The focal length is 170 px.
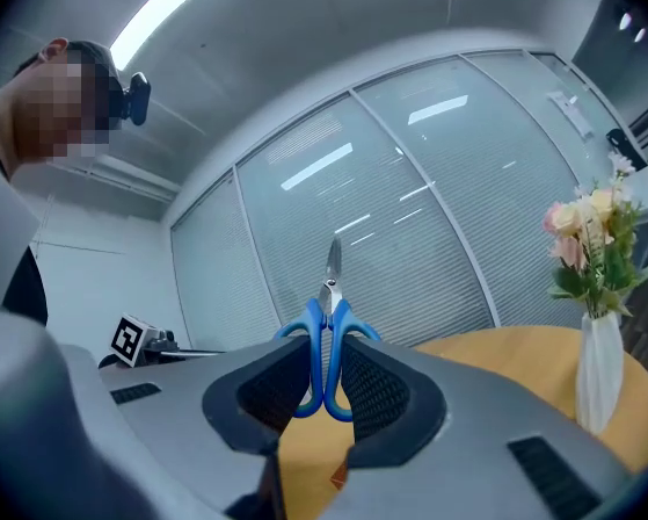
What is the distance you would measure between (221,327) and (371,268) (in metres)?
1.18

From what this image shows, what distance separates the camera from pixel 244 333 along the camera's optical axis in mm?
1131

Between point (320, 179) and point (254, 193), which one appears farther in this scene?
point (254, 193)

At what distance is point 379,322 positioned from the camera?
0.85 meters

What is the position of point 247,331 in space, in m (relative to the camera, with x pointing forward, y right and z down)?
(1.122, -0.530, 0.500)

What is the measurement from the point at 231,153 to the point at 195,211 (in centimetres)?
64.3

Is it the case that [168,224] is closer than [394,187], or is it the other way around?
[394,187]

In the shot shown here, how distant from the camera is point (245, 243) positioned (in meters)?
1.17

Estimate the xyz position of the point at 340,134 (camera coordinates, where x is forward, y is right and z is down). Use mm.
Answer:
(987, 106, -824)

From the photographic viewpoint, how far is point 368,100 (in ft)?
3.06

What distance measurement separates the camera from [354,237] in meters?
0.92

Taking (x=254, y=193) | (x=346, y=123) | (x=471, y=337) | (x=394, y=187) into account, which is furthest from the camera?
(x=254, y=193)

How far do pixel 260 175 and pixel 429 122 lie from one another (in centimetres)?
120.5

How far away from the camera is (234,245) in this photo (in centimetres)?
120.2

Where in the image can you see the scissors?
(327, 332)

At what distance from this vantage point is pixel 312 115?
107.1cm

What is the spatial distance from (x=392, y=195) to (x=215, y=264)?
1350mm

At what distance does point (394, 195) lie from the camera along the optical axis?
0.86 meters
